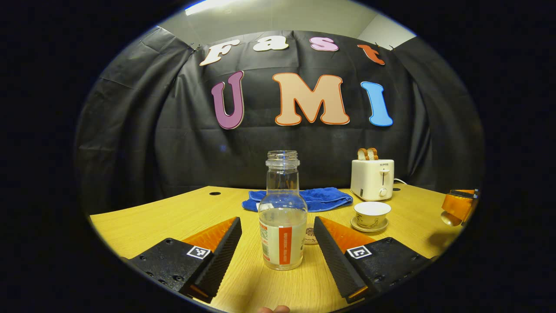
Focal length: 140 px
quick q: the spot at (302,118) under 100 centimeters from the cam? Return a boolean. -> true
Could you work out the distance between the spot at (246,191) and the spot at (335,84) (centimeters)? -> ~72.2 centimeters
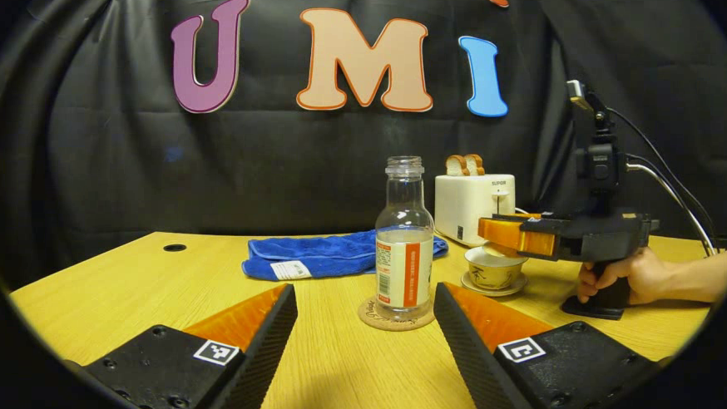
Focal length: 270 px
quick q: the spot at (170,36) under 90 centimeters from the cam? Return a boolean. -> true
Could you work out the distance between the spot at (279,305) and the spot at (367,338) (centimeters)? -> ~16.2 centimeters
